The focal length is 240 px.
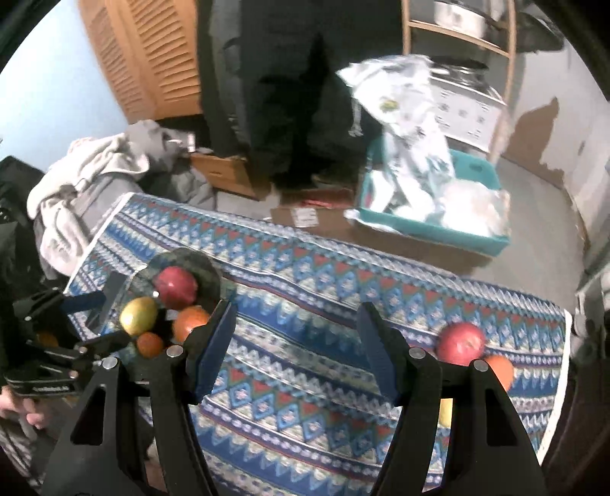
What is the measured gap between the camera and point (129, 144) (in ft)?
1.885

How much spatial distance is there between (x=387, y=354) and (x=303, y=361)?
245 mm

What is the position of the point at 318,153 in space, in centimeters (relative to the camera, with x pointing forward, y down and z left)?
(59.2, -24.7, -6.2)

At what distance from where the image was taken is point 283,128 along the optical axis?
19.48 inches

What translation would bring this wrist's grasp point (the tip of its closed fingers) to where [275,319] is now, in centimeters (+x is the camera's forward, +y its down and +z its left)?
(18.7, 6.4, 2.9)

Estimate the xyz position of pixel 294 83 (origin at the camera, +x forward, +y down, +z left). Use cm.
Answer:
(39.7, -33.3, 0.1)

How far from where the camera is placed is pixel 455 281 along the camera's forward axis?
0.296m

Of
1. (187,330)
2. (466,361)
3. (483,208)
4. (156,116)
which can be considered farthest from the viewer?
(156,116)

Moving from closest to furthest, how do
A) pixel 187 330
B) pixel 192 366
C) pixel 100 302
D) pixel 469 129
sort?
1. pixel 192 366
2. pixel 100 302
3. pixel 187 330
4. pixel 469 129

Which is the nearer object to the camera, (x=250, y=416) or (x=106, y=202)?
(x=250, y=416)

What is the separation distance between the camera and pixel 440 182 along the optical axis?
1.391 ft

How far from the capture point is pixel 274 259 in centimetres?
37.4

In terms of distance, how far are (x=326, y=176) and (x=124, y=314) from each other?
757mm

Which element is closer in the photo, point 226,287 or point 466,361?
point 466,361

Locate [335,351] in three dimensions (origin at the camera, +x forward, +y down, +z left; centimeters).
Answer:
(29.5, 14.3, -5.5)

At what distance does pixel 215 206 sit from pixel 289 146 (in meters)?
0.598

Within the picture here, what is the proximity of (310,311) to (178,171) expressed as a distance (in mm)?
866

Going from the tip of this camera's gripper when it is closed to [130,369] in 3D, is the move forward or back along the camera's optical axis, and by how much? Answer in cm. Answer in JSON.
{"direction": "back", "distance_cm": 6.6}

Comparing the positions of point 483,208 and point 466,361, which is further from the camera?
point 483,208

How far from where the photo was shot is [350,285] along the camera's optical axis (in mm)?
334

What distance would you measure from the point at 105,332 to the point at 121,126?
111.6 centimetres

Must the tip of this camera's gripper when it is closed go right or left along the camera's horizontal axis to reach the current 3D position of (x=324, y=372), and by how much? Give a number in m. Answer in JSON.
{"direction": "right", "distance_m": 0.038}

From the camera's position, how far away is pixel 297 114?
0.488 metres

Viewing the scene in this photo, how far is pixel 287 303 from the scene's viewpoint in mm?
325

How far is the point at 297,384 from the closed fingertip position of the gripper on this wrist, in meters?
0.205

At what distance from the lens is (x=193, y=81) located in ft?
1.844

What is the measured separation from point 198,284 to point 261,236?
142 mm
